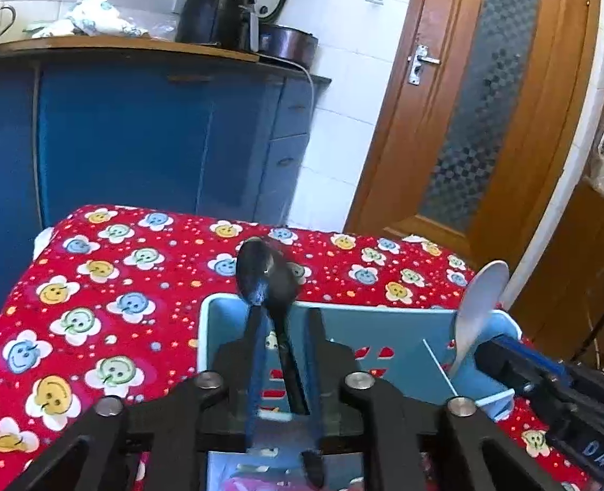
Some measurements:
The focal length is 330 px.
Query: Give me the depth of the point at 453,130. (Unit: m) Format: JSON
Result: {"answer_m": 1.229}
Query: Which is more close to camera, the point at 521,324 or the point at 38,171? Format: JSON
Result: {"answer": "point at 38,171"}
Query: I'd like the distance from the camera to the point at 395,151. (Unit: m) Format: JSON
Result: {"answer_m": 1.345}
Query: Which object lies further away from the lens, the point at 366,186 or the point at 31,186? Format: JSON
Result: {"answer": "point at 366,186"}
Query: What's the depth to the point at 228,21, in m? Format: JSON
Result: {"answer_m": 0.874}
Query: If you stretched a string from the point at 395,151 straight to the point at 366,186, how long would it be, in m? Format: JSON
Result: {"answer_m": 0.211}
